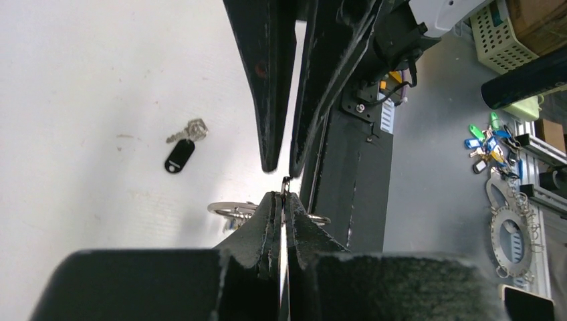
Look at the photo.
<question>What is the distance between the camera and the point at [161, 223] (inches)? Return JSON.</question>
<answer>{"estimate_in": 13.0}</answer>
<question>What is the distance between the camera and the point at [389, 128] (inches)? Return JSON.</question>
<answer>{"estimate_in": 20.3}</answer>
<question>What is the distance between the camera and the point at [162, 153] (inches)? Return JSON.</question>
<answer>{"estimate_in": 13.7}</answer>
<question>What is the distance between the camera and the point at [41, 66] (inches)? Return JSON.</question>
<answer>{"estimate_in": 12.5}</answer>
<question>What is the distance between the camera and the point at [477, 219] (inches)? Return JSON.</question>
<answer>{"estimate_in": 21.9}</answer>
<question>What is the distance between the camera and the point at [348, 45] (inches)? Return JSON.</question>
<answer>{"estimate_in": 3.9}</answer>
